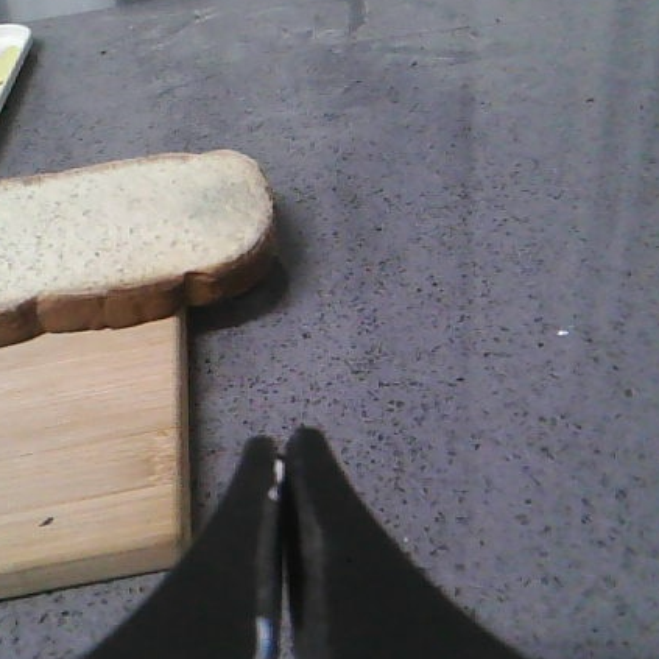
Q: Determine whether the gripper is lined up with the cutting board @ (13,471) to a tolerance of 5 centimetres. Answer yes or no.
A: No.
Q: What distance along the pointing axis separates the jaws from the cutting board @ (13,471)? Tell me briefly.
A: 11.5 centimetres from the fingertips.
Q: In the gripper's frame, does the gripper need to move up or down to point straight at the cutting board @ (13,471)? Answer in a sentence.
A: It's down.
